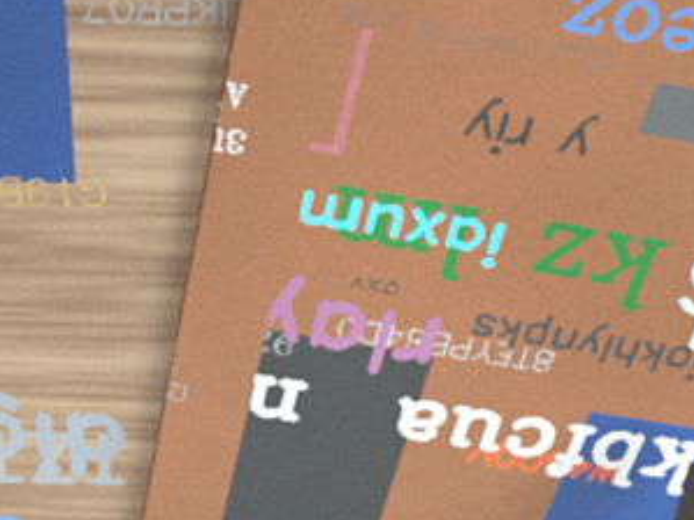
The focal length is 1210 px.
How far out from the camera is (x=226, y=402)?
161mm

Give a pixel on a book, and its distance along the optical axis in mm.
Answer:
(662, 226), 152 mm

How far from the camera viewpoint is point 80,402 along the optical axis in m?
0.170

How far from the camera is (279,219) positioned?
0.148 metres

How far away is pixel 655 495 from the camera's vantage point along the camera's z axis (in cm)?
17.4

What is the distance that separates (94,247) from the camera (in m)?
0.158

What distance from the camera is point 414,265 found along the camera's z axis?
0.500 ft
